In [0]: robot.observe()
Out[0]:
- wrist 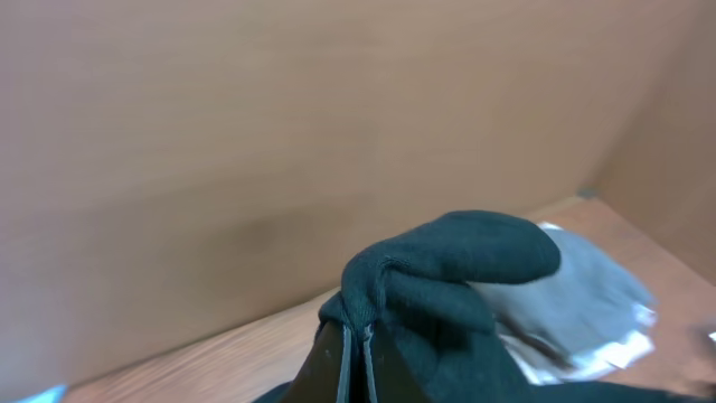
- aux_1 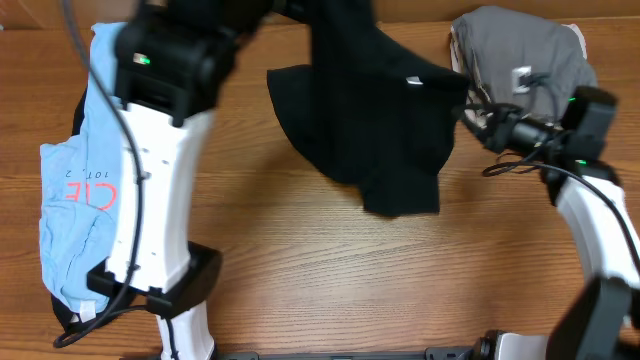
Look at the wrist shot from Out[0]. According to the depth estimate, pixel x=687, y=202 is 73.2 centimetres from the camera.
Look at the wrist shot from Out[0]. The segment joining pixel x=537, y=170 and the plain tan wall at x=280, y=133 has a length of 58.2 centimetres.
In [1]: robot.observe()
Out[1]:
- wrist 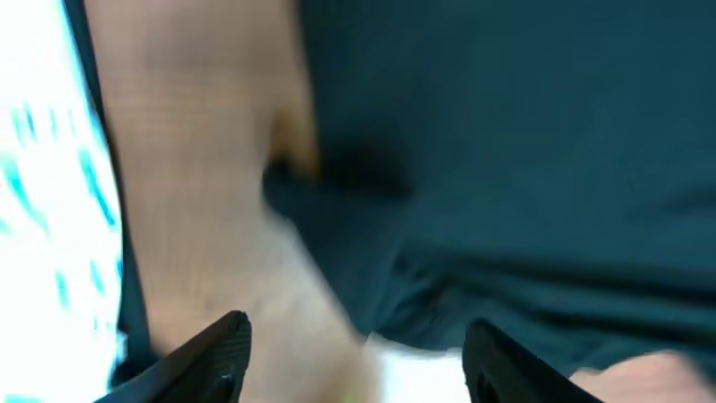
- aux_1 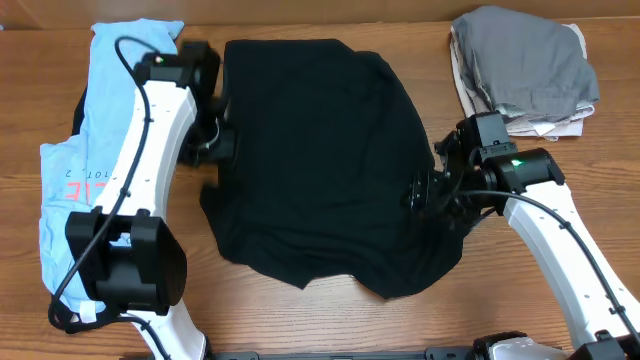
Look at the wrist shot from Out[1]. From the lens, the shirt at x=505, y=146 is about 21.8 centimetres away.
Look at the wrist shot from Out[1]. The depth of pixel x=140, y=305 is 27.3 centimetres.
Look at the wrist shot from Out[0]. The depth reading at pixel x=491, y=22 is 44.5 centimetres.
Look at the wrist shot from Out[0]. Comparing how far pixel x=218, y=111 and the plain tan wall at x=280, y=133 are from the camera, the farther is the plain tan wall at x=280, y=133.
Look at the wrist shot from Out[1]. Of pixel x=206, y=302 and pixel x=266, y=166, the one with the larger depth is pixel x=206, y=302.
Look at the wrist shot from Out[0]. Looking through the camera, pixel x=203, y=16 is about 29.0 centimetres away.
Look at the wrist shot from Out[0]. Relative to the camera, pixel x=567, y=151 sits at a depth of 76.4 centimetres.
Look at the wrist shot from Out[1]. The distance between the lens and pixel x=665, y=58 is 19.5 centimetres.
